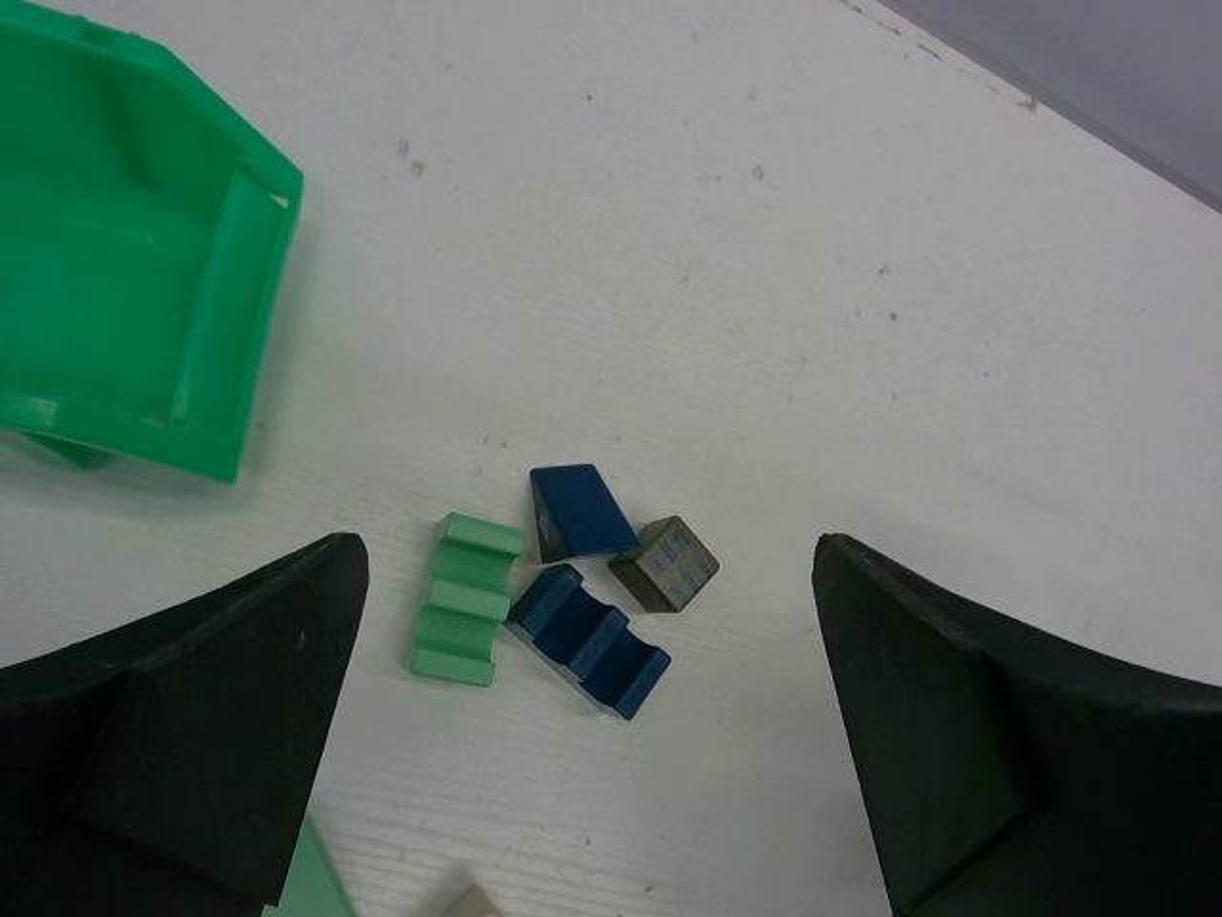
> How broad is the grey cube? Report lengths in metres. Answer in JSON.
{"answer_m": 0.036}
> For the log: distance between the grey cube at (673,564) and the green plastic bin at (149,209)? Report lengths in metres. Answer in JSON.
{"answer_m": 0.246}
